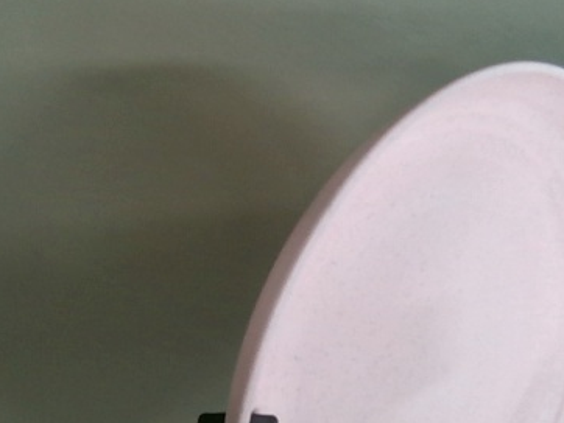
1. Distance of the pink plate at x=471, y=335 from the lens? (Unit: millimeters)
229 millimeters
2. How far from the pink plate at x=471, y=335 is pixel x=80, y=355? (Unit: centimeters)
18.9 centimeters
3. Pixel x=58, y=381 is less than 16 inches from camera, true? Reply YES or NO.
YES
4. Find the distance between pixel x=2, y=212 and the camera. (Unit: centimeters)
26.4 centimeters
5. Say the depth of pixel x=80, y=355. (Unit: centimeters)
29.8 centimeters
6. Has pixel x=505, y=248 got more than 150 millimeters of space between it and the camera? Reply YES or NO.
YES
